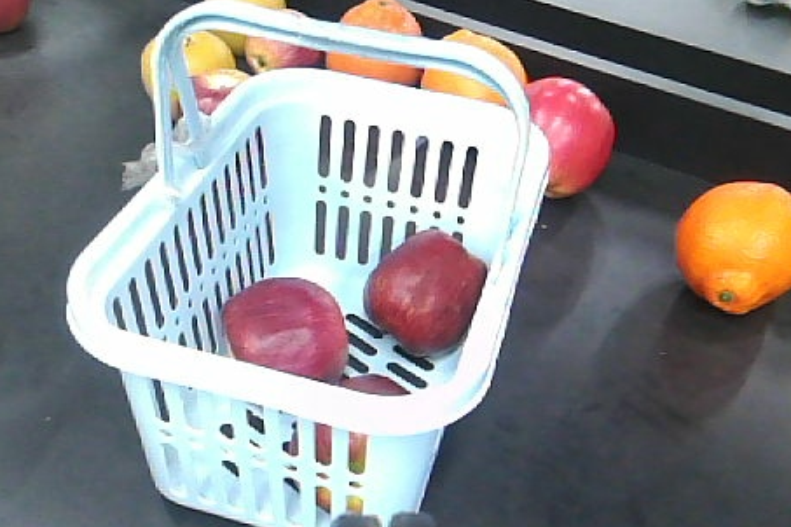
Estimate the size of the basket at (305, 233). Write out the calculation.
Physical size: about 25.5 cm
Edges: (227, 517), (363, 29)
Apparent size = sqrt((363 - 227)^2 + (517 - 29)^2) = 507 px
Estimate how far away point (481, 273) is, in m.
0.56
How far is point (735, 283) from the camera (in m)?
0.61
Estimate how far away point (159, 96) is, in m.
0.41
